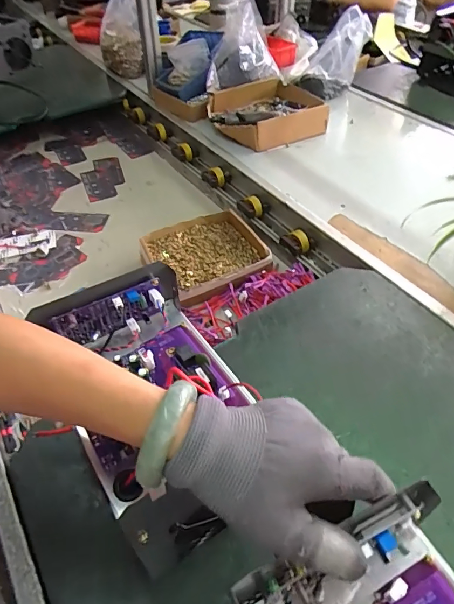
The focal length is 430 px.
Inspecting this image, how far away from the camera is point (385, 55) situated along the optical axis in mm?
1549

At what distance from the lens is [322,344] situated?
62.8 centimetres

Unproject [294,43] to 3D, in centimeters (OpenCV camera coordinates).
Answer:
(20.3, -78.2, 130.8)

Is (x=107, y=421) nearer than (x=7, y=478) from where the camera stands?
Yes

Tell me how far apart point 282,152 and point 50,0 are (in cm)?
183.0

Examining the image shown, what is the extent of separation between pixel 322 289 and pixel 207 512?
0.418 m

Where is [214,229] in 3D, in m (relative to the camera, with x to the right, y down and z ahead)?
(-0.026, -0.155, 0.917)

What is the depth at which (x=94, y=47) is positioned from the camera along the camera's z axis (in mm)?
1670

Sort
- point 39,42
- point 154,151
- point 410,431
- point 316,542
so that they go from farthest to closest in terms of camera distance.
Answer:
point 39,42 → point 154,151 → point 410,431 → point 316,542

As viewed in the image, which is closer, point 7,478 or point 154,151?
point 7,478

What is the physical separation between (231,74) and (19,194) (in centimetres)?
64.2

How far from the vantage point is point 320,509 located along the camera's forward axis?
10.28 inches

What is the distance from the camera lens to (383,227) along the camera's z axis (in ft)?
2.658

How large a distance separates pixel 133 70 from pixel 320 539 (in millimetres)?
1616

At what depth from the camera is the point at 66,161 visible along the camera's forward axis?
1.258 metres

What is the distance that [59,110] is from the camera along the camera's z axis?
1.304 m

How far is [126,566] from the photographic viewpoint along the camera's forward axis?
17.09 inches

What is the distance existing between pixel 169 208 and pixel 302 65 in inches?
25.90

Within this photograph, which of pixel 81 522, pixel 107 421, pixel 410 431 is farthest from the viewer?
pixel 410 431

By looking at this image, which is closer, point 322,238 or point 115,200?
point 322,238

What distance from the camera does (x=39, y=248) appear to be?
0.928 m

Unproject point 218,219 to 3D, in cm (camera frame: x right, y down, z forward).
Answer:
(-1.9, -17.9, 93.3)

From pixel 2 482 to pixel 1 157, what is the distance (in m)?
1.006
